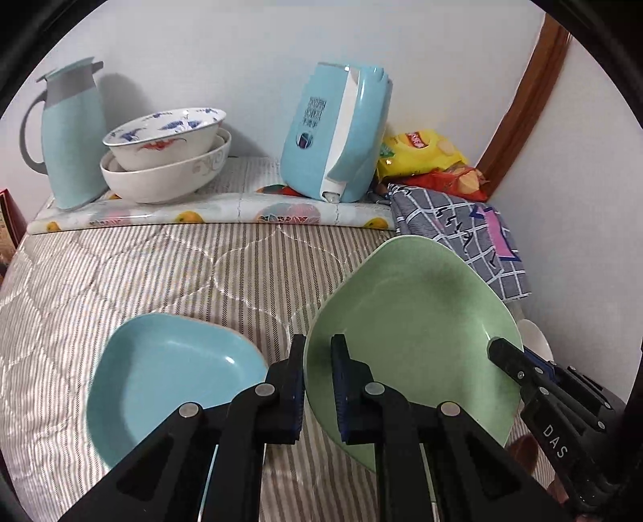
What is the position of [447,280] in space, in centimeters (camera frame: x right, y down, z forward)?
(9.4, 0.0, 16.2)

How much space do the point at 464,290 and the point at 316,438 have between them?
16.7 cm

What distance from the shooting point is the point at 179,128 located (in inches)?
11.75

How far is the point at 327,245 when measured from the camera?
0.307 meters

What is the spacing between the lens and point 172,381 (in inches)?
6.59

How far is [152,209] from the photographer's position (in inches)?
9.80

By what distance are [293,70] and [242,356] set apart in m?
0.412

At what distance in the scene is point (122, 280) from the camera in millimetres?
209

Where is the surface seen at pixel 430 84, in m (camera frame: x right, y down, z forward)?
(0.215, -0.374, 0.323)

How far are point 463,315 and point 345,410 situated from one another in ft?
0.447

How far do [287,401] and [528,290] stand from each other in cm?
45.4

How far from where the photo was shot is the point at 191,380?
0.568ft

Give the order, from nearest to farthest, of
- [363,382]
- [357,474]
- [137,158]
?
[363,382], [357,474], [137,158]

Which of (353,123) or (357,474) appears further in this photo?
(353,123)

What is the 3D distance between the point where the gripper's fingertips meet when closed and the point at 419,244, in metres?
0.094

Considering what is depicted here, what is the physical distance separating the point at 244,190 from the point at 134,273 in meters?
0.196

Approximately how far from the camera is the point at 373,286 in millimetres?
153

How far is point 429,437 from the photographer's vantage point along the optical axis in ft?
0.204

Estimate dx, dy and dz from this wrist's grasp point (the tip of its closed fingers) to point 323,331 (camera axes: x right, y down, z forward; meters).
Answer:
(0.003, -0.009, -0.011)

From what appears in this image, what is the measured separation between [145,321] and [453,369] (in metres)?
0.245

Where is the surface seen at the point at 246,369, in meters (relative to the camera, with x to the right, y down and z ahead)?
(-0.056, 0.070, 0.179)

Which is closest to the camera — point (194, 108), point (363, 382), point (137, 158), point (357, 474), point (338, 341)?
point (363, 382)

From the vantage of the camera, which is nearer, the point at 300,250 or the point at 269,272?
the point at 269,272

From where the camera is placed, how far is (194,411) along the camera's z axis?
0.063 meters

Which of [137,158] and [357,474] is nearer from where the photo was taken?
[357,474]

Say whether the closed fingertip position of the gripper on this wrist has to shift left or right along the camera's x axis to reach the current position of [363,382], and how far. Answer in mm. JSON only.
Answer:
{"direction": "right", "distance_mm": 17}

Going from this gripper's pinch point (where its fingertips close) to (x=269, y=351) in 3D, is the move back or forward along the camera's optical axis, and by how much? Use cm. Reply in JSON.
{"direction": "forward", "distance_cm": 8.2}
